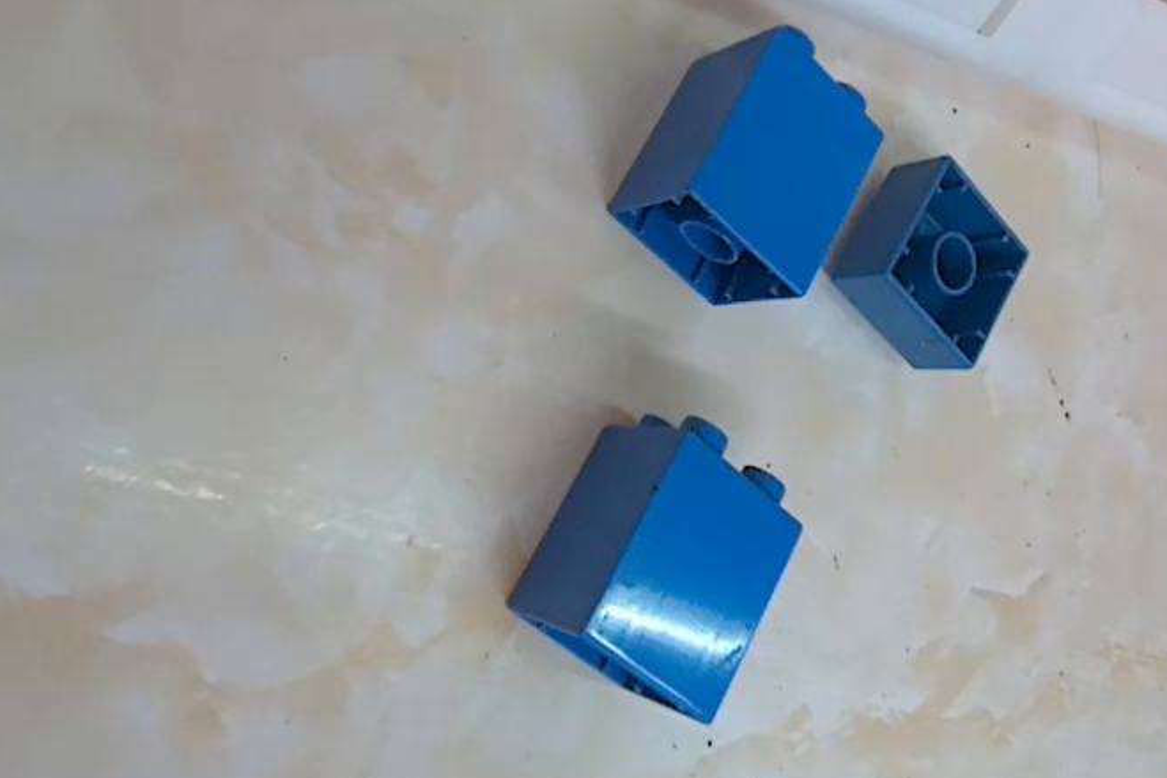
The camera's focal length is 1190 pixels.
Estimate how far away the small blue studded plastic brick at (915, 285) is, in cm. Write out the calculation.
True size ≈ 3.8 cm
Opposite edges: (874, 327), (993, 208)
Apparent size = √((993 − 874)² + (327 − 208)²) = 168 px
Distance from the camera = focal length × true size / apparent size = 1190 × 3.8 / 168 = 26.9 cm
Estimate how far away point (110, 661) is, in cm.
18.6
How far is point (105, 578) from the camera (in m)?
0.186
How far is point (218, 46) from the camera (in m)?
0.199
